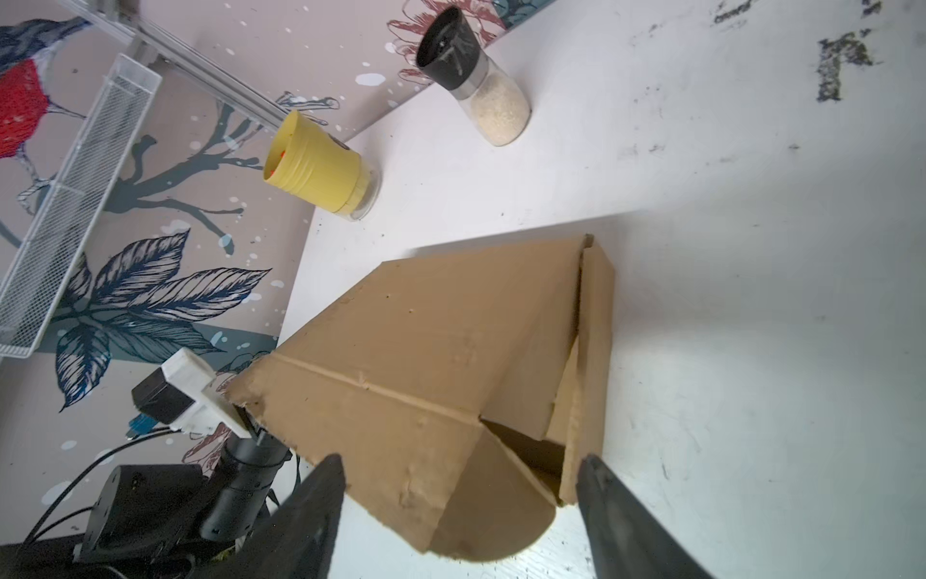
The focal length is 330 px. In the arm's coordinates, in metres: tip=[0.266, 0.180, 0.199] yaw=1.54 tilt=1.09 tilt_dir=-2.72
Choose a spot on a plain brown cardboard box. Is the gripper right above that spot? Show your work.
Plain brown cardboard box: pixel (426, 380)
Going straight down, the gripper lands at: (635, 459)
Error right in the image ≈ -0.058 m
Error up in the image ≈ 0.037 m
Image right, in the arm's axes = (cos(yaw), sin(yaw)) = (cos(1.54), sin(1.54)) = (0.031, 1.000)
Image up, in the arm's axes = (-sin(yaw), cos(yaw)) = (-1.000, 0.031)
Move = error right × image right + error up × image up = -0.058 × (0.031, 1.000) + 0.037 × (-1.000, 0.031) = (-0.039, -0.057) m
Target = tip + move = (0.266, 0.180) + (-0.039, -0.057) = (0.227, 0.123) m
Length of the move = √((-0.039)² + (-0.057)²) = 0.069 m
Lined up (within 0.02 m)? 0.069 ≥ 0.02, so no
